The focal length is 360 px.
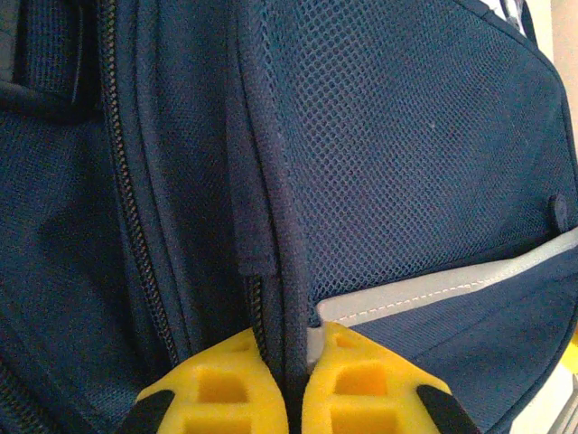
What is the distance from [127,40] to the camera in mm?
89

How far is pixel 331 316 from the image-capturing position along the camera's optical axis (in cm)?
8.9

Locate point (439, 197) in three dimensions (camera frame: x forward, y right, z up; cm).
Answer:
(12.0, 5.1, 0.6)

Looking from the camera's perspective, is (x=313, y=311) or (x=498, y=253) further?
(x=498, y=253)

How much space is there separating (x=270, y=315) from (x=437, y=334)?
0.078m

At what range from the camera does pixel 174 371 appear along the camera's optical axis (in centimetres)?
7.0

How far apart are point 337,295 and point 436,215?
0.162 ft

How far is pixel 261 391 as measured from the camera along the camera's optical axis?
0.208 ft

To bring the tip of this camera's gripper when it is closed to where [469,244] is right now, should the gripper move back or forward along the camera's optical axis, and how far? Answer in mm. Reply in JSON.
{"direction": "forward", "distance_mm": 39}

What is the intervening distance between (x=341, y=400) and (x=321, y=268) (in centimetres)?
3.5

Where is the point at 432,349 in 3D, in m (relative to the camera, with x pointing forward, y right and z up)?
(0.126, 0.051, -0.048)

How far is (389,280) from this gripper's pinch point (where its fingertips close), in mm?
34

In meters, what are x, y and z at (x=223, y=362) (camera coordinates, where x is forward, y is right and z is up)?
(0.073, -0.014, -0.030)

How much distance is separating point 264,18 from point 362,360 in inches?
2.93

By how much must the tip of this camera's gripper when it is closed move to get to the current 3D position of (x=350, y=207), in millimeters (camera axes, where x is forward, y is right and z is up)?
(1, 15, 37)

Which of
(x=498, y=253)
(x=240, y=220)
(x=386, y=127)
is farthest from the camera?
(x=498, y=253)

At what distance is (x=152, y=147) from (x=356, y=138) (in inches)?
2.09

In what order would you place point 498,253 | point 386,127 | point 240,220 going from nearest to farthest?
point 240,220 → point 386,127 → point 498,253

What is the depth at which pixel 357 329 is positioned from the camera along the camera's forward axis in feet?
0.318

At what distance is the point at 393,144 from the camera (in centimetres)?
10.5

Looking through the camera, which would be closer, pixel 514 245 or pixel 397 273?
pixel 397 273

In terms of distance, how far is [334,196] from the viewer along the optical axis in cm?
9.2

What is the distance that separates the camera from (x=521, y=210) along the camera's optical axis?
0.162 metres

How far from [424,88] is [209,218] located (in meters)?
0.082

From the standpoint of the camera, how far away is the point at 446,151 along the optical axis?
0.123 m

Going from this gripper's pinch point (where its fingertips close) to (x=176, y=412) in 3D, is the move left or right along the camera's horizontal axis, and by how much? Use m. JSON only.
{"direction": "left", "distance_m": 0.020}

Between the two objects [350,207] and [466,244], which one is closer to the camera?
[350,207]
